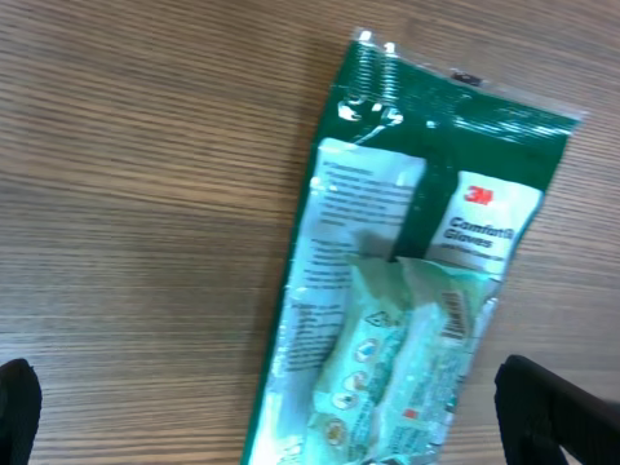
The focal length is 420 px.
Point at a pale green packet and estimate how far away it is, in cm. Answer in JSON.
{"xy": [349, 388], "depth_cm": 19.6}
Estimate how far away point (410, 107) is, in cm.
18.8
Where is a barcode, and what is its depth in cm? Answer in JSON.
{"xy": [452, 297], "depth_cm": 19.8}
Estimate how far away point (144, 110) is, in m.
0.166
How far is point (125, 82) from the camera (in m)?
0.161
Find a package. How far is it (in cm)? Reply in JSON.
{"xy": [435, 153], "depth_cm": 19.5}
